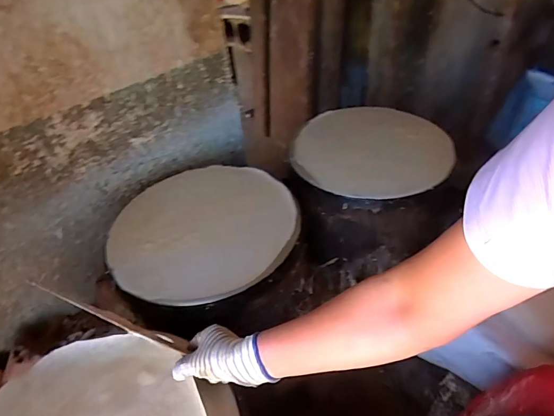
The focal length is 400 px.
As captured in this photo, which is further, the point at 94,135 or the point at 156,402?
the point at 94,135

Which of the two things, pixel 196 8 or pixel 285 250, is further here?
pixel 196 8

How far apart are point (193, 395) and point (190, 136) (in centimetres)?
68.1

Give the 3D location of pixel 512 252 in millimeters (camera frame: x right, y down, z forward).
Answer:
(158, 30, 265)

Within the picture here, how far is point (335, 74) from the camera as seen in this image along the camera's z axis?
6.373ft

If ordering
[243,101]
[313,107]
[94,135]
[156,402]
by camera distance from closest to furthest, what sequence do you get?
1. [156,402]
2. [94,135]
3. [313,107]
4. [243,101]

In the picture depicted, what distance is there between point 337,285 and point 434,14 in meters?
1.12

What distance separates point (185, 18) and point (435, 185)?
0.64 m

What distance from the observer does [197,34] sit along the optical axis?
90.8 centimetres

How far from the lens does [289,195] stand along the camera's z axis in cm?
81.4

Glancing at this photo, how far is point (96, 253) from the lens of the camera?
101.5 centimetres

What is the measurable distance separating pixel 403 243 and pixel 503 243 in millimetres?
703

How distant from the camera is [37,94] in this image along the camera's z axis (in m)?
0.77

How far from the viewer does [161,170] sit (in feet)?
3.35

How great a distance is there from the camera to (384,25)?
163.7 cm

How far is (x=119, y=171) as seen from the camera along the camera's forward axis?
94.2 centimetres

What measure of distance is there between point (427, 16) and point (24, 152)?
4.941 feet

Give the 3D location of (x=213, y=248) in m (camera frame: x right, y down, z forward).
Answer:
(-0.116, 0.074, 0.725)

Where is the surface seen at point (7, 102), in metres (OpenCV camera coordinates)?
(-0.497, -0.193, 0.746)

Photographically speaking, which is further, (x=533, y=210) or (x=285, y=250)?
(x=285, y=250)

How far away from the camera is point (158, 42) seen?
872 millimetres

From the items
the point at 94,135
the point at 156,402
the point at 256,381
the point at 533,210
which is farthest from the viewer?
the point at 94,135

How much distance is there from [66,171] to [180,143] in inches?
10.74
